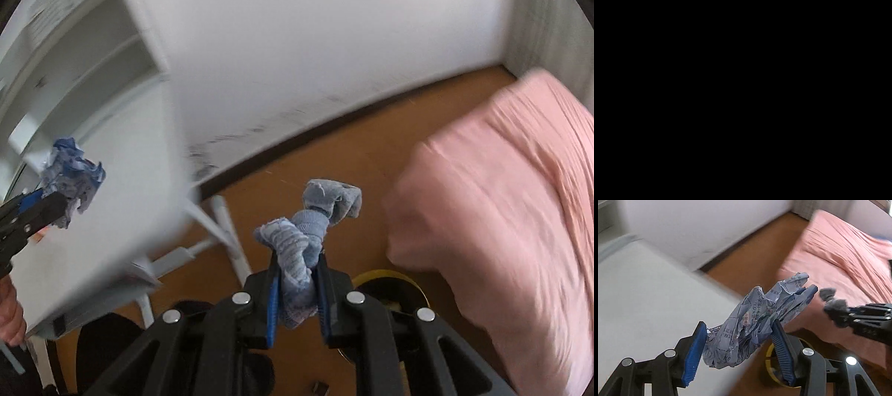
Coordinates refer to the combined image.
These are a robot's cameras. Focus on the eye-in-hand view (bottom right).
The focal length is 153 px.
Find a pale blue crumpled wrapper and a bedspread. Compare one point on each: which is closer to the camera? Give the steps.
Pale blue crumpled wrapper: at (751, 323), depth ≈ 12.1 cm
Bedspread: at (847, 263), depth ≈ 81.5 cm
Comparison: 12.1 < 81.5
Closer: pale blue crumpled wrapper
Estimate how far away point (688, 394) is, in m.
0.140
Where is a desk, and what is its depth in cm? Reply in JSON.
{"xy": [625, 286], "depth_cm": 22.5}
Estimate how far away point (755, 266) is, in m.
1.315
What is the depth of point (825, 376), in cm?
5.4
